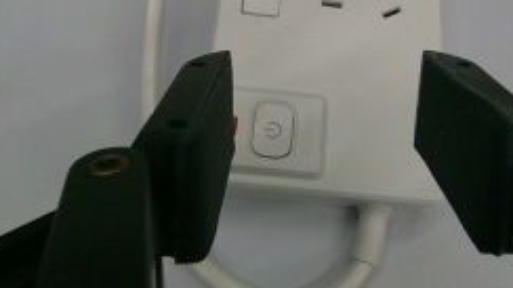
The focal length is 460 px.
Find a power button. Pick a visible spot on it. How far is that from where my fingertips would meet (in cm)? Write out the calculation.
Where the fingertips would meet: at (335, 114), depth ≈ 11.4 cm
Power button: at (272, 129), depth ≈ 15.2 cm
Forward = object depth - fingertip depth = 15.2 - 11.4 = 3.8 cm
Right of the fingertips ≈ -1.8 cm
Down from the fingertips ≈ 0.7 cm
Straight-line distance = sqrt(forward^2 + right^2 + down^2) = sqrt(3.8^2 + (-1.8)^2 + 0.7^2) = 4.3 cm
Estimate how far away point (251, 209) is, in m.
0.167
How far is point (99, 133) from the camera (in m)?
0.172
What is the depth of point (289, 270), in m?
0.162
